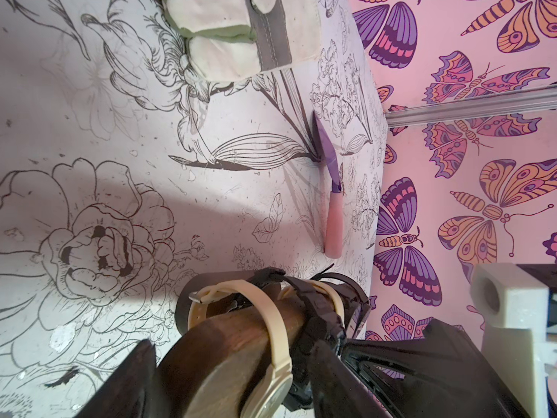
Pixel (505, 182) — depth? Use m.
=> It's about 0.720 meters away.
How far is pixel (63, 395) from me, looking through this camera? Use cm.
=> The camera is 11.6 centimeters from pixel (63, 395).
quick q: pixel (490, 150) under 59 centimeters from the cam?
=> no
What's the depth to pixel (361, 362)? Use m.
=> Depth: 0.214 meters.
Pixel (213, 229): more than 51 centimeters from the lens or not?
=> no
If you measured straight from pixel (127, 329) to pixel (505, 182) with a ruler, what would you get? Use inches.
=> They're about 33.9 inches apart.
